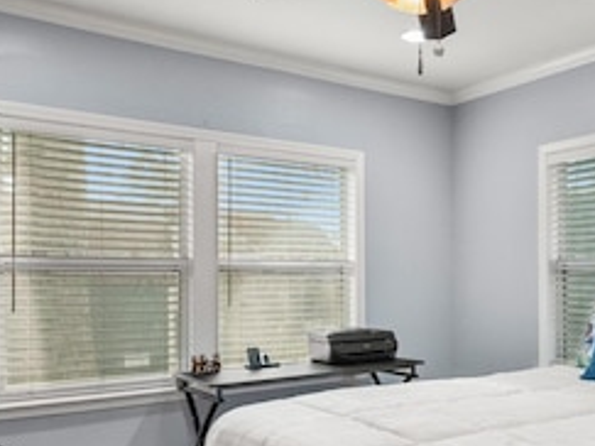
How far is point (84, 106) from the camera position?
148 inches

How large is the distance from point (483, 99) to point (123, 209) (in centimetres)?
231

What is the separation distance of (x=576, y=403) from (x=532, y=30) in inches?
79.2

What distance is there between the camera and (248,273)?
4108 millimetres

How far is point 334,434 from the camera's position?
81.5 inches

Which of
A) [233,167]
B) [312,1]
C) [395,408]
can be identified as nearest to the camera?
[395,408]

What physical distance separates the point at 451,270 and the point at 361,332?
3.87 ft

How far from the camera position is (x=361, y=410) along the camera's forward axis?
7.73 feet

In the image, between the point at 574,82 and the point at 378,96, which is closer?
the point at 574,82

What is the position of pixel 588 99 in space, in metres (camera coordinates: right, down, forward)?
(1.63, -0.70, 3.72)

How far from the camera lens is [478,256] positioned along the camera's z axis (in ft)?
14.8

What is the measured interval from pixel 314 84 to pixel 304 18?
786mm

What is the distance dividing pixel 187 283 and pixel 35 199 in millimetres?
796

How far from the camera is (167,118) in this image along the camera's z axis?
394 centimetres

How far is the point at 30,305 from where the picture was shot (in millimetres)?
3623

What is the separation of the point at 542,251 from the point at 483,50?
1.20 metres

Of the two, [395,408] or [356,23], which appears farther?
[356,23]

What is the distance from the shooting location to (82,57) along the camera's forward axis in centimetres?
378

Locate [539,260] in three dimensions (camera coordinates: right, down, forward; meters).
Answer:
(1.45, 0.22, 3.98)

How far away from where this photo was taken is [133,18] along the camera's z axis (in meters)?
3.80

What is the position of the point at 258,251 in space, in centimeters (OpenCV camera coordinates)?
(-19, 17, 414)

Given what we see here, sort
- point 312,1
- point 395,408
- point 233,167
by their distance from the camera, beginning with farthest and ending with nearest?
point 233,167 → point 312,1 → point 395,408

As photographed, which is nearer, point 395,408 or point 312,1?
point 395,408
